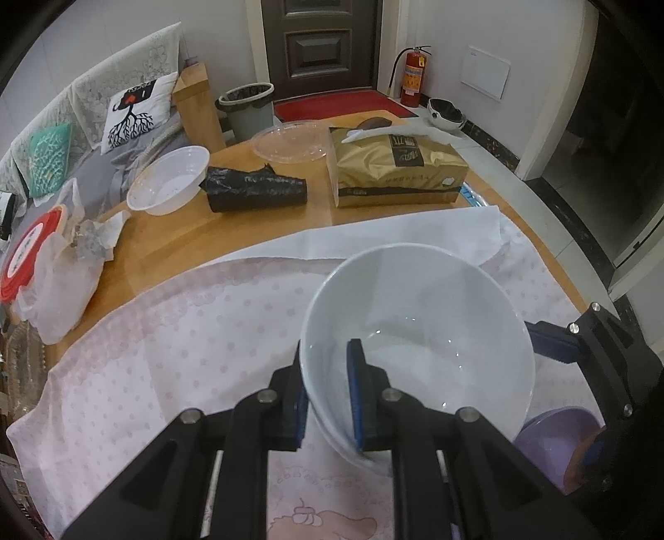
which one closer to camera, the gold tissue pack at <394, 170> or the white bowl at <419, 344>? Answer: white bowl
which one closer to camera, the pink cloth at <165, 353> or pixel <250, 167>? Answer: pink cloth at <165, 353>
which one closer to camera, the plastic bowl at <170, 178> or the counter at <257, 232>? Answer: counter
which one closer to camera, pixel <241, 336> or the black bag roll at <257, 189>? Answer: pixel <241, 336>
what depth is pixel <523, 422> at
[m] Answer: 0.080
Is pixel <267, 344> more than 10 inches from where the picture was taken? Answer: No.
